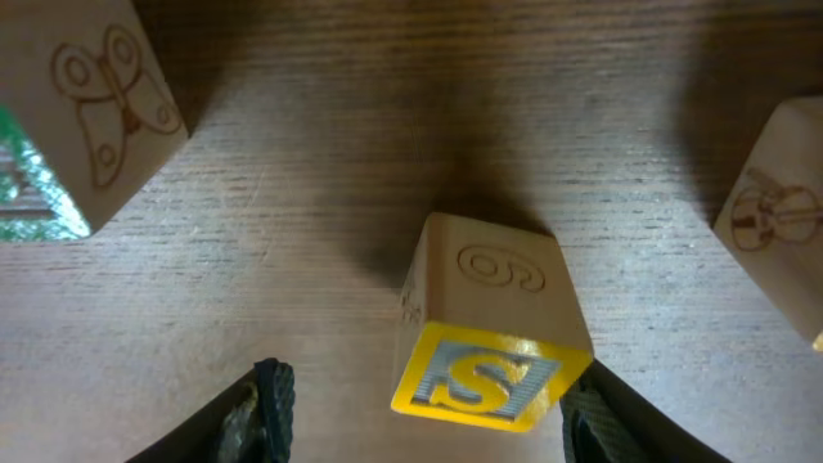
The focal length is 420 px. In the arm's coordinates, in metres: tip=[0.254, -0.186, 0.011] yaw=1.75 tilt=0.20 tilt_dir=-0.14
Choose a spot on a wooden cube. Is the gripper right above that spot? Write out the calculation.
Wooden cube: at (495, 351)
Going straight down, the gripper lands at: (407, 380)
Offset right in the image ≈ 0.015 m
Offset up in the image ≈ 0.024 m
Image right, in the arm's axes = (cos(yaw), sin(yaw)) = (cos(1.75), sin(1.75)) = (-0.178, 0.984)
Image up, in the arm's axes = (-sin(yaw), cos(yaw)) = (-0.984, -0.178)
Move = offset right × image right + offset up × image up = 0.015 × (-0.178, 0.984) + 0.024 × (-0.984, -0.178) = (-0.026, 0.010) m
Target = tip + move = (0.254, -0.186) + (-0.026, 0.010) = (0.228, -0.176) m
Distance to move = √((-0.026)² + 0.010²) = 0.028 m
Lined up (within 0.02 m)? 0.028 ≥ 0.02, so no
